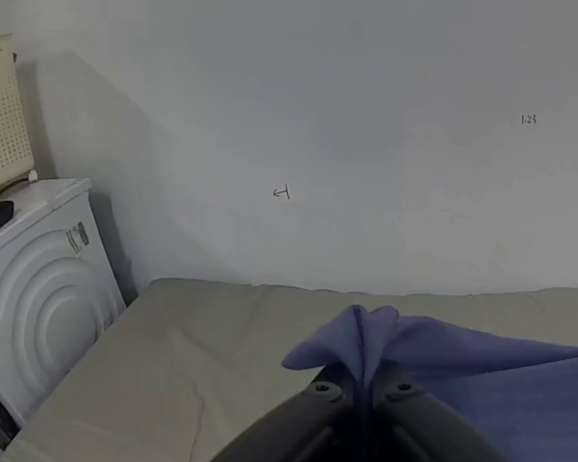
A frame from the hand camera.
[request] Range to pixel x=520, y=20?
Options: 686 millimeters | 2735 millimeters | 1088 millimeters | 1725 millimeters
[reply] 686 millimeters
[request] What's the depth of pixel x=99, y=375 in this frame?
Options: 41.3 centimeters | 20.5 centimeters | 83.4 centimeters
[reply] 83.4 centimeters
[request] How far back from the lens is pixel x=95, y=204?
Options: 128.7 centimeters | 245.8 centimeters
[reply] 128.7 centimeters
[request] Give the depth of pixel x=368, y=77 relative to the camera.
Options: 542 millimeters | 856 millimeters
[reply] 856 millimeters
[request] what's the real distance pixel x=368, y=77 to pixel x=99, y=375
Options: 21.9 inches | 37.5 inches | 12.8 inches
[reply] 37.5 inches
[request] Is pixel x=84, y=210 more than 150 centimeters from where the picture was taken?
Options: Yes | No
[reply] No
